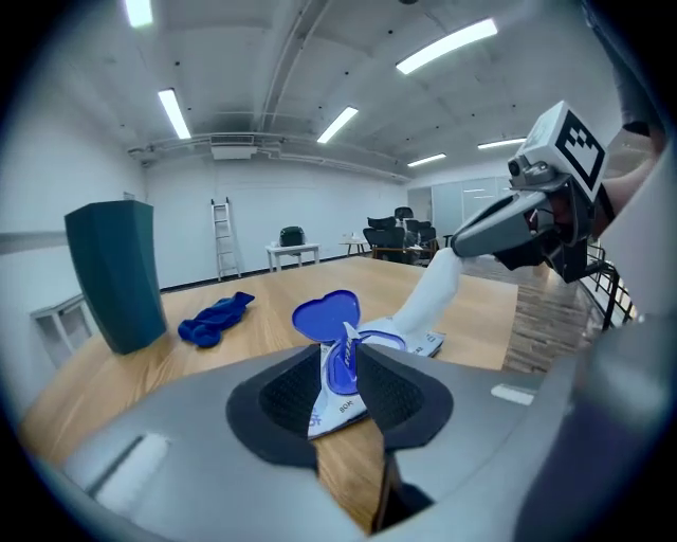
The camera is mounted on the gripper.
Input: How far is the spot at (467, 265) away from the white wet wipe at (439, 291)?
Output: My estimate is 0.04 meters.
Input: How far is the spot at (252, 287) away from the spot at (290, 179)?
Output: My estimate is 4.08 meters.
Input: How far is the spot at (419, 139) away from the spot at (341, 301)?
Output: My estimate is 5.93 meters.
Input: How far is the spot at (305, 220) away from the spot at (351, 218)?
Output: My estimate is 1.47 meters.
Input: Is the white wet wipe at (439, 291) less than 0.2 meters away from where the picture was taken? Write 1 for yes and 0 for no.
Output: 1
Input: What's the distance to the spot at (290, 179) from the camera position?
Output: Its depth is about 3.75 meters.
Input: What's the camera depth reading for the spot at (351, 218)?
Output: Roughly 4.74 meters.
